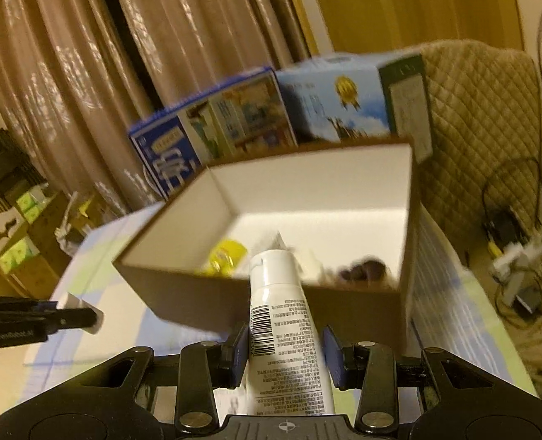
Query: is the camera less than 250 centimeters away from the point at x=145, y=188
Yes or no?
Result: yes
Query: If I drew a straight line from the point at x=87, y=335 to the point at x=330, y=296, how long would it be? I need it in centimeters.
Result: 45.7 centimeters
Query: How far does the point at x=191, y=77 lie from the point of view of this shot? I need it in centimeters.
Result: Somewhere near 142.4 centimeters.
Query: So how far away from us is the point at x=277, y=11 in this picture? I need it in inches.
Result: 46.2 inches or so.
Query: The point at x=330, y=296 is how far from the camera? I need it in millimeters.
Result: 219 millimeters, roughly.
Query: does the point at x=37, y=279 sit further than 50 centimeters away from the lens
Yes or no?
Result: yes
